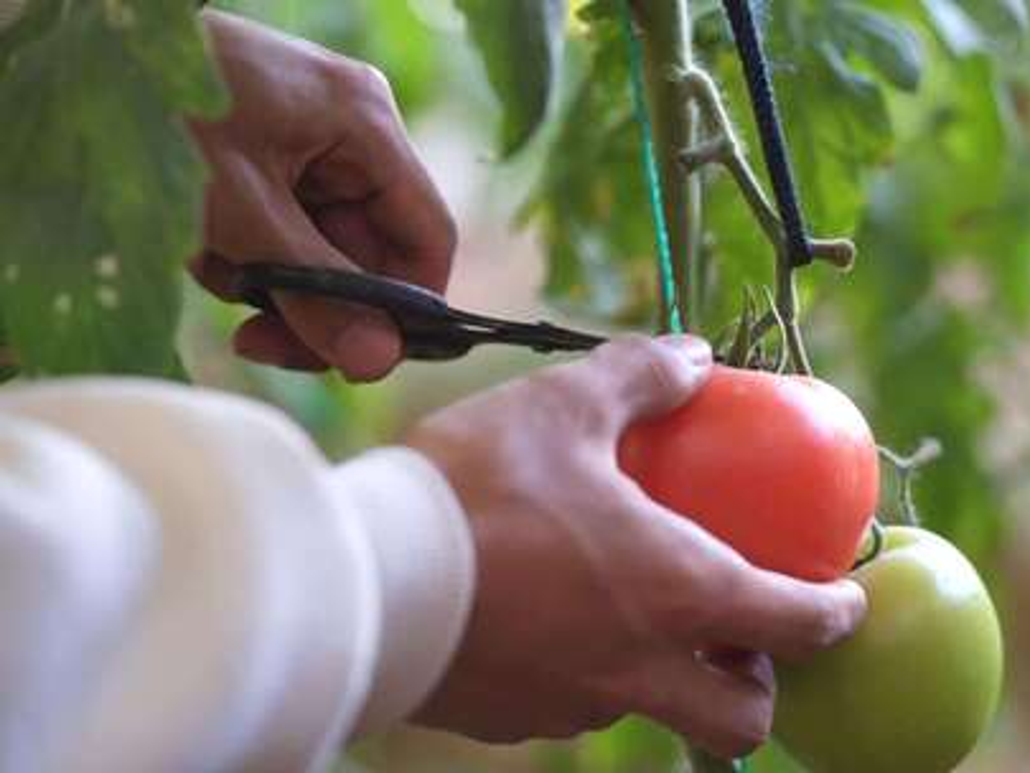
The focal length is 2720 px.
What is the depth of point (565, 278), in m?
1.102
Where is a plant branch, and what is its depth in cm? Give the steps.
Position in the image: (759, 207)
Edges: (690, 69), (810, 372)
Span in the image = sqrt((810 - 690)^2 + (372 - 69)^2) = 326 px
Physical span: about 9.3 cm
Distance = focal length * physical span / span in the image = 2720 * 9.3 / 326 = 77.6 cm
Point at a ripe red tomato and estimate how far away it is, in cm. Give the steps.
Position in the image: (764, 469)
Edges: (637, 425), (873, 509)
Span in the image = sqrt((873 - 637)^2 + (509 - 425)^2) = 251 px
Physical span: about 6.8 cm
Distance = focal length * physical span / span in the image = 2720 * 6.8 / 251 = 73.7 cm
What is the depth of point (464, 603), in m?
0.679
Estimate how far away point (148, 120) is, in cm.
71.0
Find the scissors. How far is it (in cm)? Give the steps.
Position in the image: (405, 311)
Edges: (235, 273), (604, 342)
Span in the image = sqrt((604 - 235)^2 + (342 - 273)^2) = 375 px
Physical span: about 10.9 cm
Distance = focal length * physical span / span in the image = 2720 * 10.9 / 375 = 79.1 cm
